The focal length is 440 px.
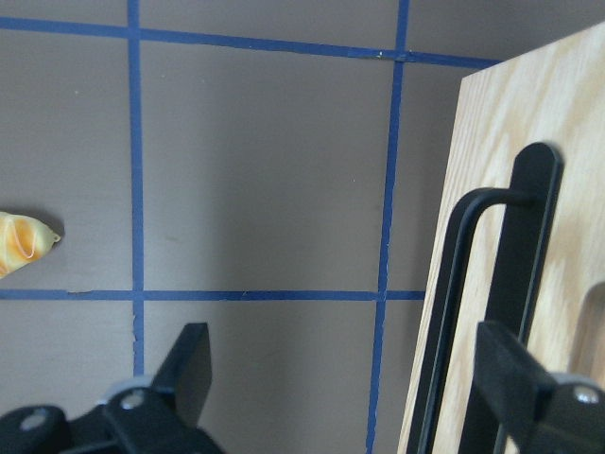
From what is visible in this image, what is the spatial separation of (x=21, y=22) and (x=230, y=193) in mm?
226

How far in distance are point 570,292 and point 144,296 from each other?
0.356m

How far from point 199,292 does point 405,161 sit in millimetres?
238

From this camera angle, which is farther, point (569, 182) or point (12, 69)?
point (12, 69)

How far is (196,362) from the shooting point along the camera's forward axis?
0.126m

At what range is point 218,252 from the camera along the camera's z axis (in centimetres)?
42.5

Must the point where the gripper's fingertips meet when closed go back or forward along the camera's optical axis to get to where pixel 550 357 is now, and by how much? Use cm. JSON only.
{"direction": "forward", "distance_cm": 4.9}

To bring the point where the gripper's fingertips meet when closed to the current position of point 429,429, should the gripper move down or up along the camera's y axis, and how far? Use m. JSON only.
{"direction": "down", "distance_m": 0.052}

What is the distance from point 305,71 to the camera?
1.346 ft

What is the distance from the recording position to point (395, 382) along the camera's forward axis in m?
0.471

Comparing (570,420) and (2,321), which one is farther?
(2,321)

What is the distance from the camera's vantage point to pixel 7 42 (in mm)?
373

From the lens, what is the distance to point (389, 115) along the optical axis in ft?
1.401

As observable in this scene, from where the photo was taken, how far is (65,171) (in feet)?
1.295

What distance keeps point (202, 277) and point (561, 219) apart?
1.034ft

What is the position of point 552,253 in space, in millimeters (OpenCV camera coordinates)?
(117, 13, 214)

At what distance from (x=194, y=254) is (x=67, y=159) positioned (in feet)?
0.459

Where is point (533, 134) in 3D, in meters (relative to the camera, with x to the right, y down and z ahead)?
(0.120, -0.049, 0.238)

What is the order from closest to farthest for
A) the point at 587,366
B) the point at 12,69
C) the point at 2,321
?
the point at 587,366 → the point at 12,69 → the point at 2,321

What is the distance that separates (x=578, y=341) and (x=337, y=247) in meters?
0.263

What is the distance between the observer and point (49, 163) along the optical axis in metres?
0.392

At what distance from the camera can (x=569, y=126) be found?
0.215 m

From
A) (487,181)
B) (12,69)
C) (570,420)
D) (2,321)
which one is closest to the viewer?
(570,420)

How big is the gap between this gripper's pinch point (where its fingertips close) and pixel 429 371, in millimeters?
61

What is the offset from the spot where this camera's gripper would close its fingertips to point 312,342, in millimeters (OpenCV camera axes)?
(-9, 81, 292)

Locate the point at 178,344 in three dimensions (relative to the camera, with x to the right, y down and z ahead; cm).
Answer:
(-3.8, 3.4, 12.6)

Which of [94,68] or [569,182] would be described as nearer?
[569,182]
